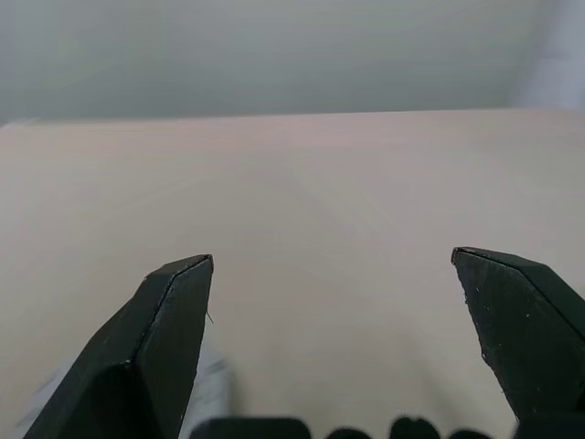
Q: Give me the depth of pixel (501, 378). Report lengths in cm. Return JSON.
A: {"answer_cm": 8.2}
Q: In the actual world, pixel (183, 357) is how far from pixel (143, 424) in cm? Return JSON.
A: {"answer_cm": 1.5}
Q: How far away from the viewer does pixel (483, 295) sit in cm? Return JSON.
A: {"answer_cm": 9.0}
Q: Can you measure pixel (483, 295) to pixel (536, 270) in cm? Return JSON.
A: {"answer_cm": 1.6}
Q: So how far away from us is pixel (569, 366) in this picture in cm? Return JSON.
A: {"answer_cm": 6.4}
Q: Tell me if pixel (183, 357) is nearer to the camera than 3 cm. Return JSON.
A: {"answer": false}
